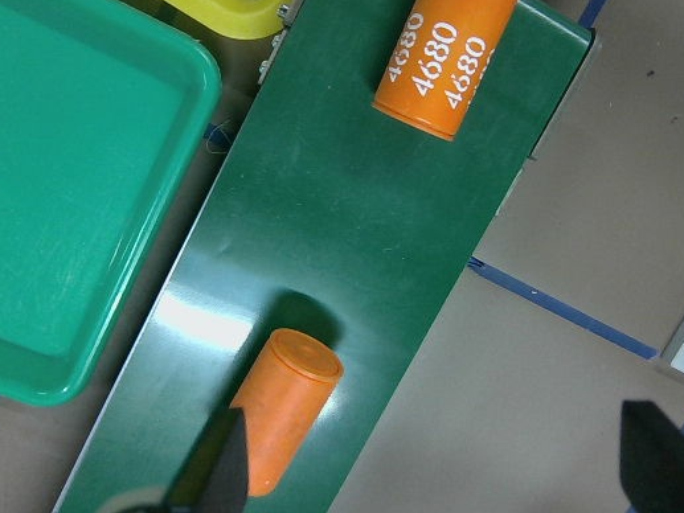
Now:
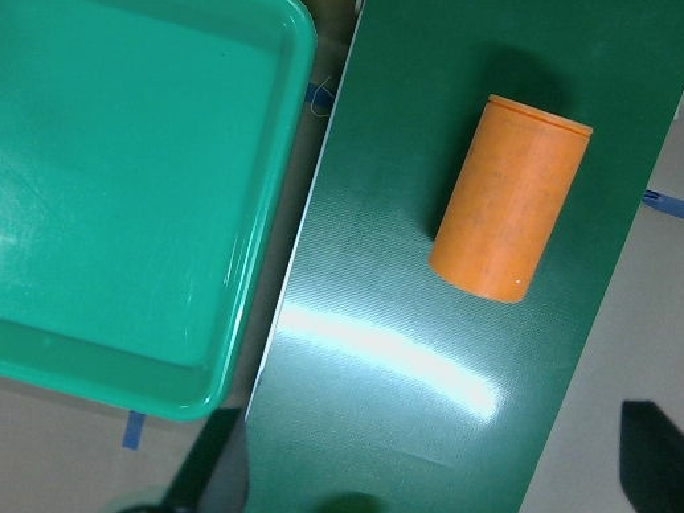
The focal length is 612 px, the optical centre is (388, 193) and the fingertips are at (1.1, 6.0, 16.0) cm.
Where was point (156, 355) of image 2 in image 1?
[21, 341]
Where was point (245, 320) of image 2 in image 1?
[114, 320]
